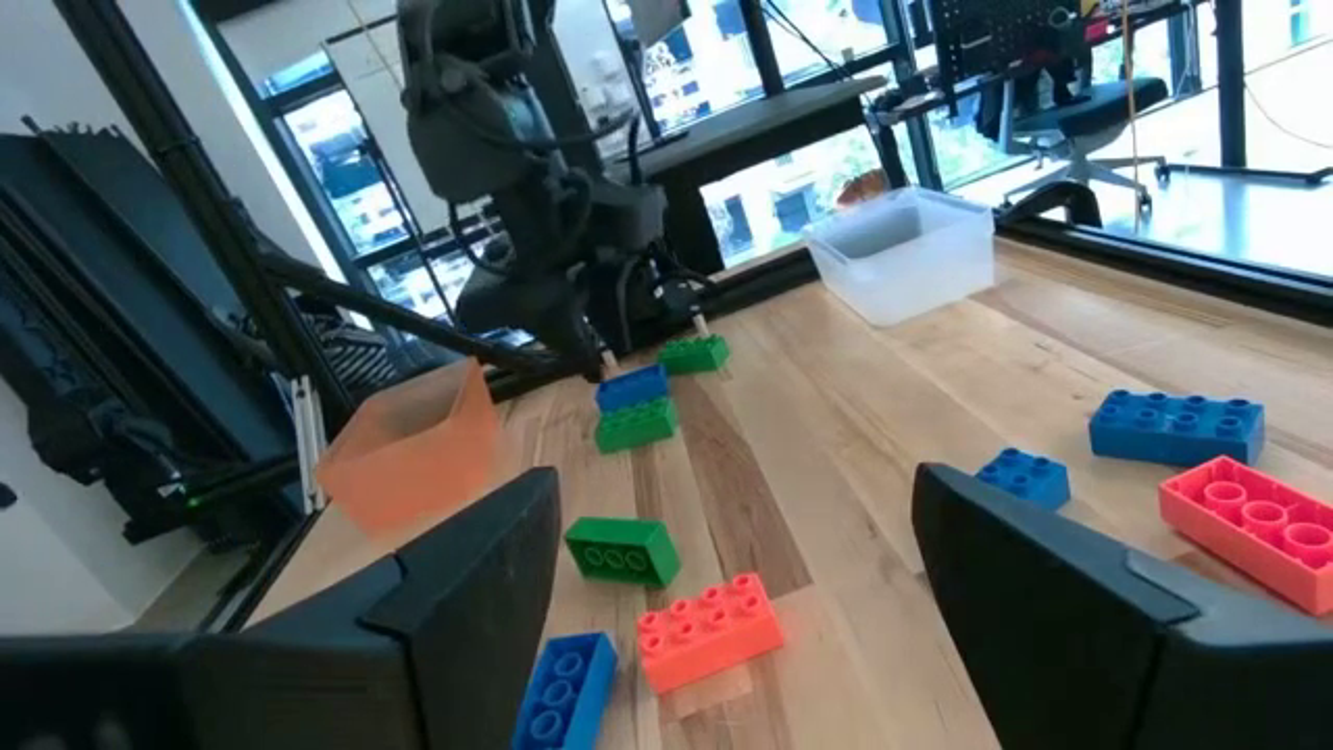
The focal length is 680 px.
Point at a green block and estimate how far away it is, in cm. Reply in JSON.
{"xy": [621, 548], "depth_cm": 38.2}
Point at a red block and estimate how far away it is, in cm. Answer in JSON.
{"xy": [711, 632], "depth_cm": 31.0}
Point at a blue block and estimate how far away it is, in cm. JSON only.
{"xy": [1159, 428], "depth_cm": 32.5}
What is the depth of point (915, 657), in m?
0.284
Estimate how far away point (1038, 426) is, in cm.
39.2
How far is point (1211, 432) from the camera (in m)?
0.310
